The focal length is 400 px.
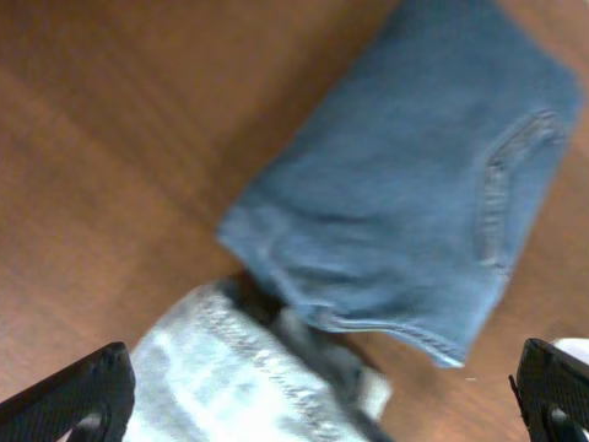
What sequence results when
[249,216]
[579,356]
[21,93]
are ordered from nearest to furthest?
[249,216] < [21,93] < [579,356]

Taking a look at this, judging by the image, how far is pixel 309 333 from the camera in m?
0.258

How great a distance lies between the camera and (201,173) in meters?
0.293

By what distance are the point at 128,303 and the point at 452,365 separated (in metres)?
0.215

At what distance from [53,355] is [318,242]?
0.181 m

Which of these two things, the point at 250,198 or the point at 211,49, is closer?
the point at 250,198

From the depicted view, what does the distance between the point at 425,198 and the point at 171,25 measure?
227 millimetres

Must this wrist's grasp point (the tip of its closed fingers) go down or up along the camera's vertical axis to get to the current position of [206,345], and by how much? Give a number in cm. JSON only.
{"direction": "down", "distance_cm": 3.6}

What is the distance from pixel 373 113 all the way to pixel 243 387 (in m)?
0.184

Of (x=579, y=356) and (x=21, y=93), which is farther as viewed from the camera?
(x=579, y=356)

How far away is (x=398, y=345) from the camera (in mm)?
297

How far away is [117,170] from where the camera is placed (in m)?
0.284

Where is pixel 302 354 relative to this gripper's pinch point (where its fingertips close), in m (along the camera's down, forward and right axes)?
(0.049, 0.154, -0.002)

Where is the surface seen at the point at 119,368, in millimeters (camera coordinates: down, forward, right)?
(33, 93, -39)

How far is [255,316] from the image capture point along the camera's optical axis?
26.8 cm

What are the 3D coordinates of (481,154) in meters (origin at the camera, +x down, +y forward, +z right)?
(-0.045, 0.255, 0.125)

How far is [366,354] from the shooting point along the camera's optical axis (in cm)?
29.2

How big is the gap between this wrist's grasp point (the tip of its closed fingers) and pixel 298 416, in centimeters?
15.1

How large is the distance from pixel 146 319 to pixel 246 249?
0.281ft

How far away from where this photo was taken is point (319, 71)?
0.320 metres

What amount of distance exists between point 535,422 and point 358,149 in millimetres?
190

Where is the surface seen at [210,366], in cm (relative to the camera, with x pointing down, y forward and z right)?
(8.3, 23.0, -4.7)

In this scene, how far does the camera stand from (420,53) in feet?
0.862

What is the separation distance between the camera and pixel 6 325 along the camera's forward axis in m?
0.261

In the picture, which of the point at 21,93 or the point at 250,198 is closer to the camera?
the point at 250,198

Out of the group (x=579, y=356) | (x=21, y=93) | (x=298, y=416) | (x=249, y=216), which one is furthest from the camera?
(x=579, y=356)

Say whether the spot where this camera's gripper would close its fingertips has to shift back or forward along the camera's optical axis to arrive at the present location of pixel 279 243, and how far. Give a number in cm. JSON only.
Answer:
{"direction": "forward", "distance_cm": 14.9}
